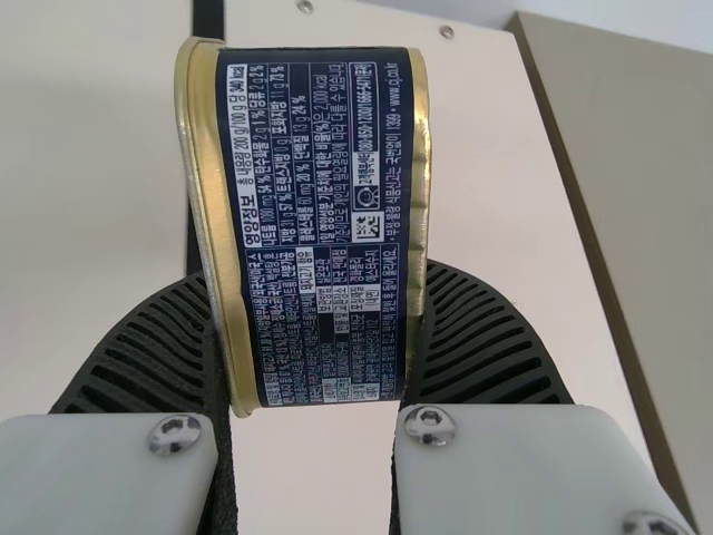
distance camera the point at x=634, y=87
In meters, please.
It's roughly 0.50 m from the lens.

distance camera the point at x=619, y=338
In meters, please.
It's roughly 0.36 m from the lens.

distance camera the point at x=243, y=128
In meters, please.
It's roughly 0.08 m from the lens.

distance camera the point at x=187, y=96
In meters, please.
It's roughly 0.08 m from the lens.

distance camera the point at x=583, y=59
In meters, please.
It's roughly 0.49 m from the lens.

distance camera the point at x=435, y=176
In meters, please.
It's roughly 0.36 m from the lens.

